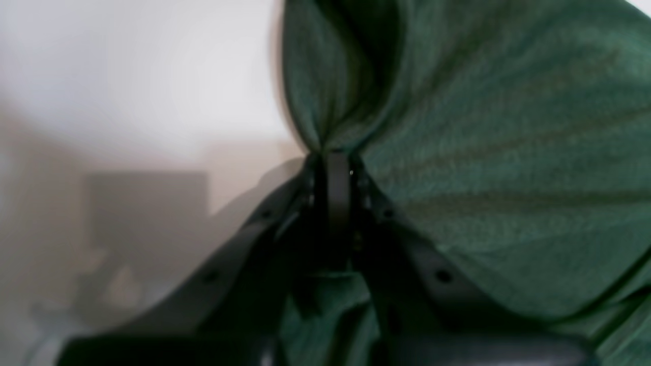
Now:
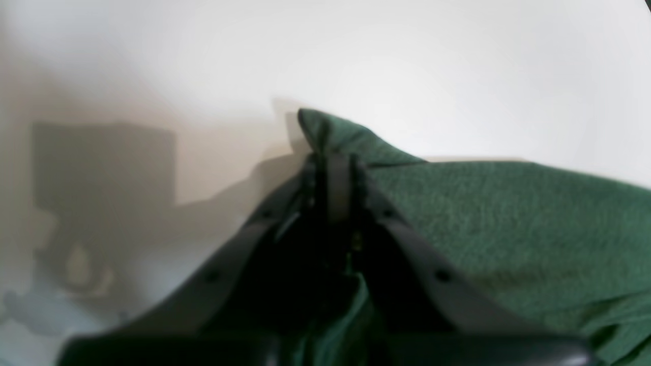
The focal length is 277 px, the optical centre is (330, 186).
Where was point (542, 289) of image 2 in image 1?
[575, 216]
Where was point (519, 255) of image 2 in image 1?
[541, 182]
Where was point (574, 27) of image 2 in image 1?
out of view
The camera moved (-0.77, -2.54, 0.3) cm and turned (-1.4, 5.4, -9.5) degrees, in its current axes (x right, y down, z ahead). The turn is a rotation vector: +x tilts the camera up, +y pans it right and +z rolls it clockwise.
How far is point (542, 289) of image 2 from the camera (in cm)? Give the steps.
Same point in image 1: (575, 216)
Lens distortion: small
Corrected for the turn = (575, 216) rotated by (1.4, -5.4, 9.5) degrees = (524, 242)
Shift in y = 242 − 289 = -47 px
Pixels from centre = 242 − 186 = 56 px
Depth = (focal length × move down − pixels from centre × move ahead) / shift = (277 × (-2.54) − 56 × 0.3) / (-47) = (-703.58 − 16.8) / (-47) = -720.38 / (-47) = 15.3 cm
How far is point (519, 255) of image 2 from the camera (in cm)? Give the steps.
Same point in image 1: (541, 182)
Lens distortion: small
Corrected for the turn = (541, 182) rotated by (1.4, -5.4, 9.5) degrees = (501, 206)
Shift in y = 206 − 255 = -49 px
Pixels from centre = 206 − 186 = 20 px
Depth = (focal length × move down − pixels from centre × move ahead) / shift = (277 × (-2.54) − 20 × 0.3) / (-49) = (-703.58 − 6) / (-49) = -709.58 / (-49) = 14.5 cm
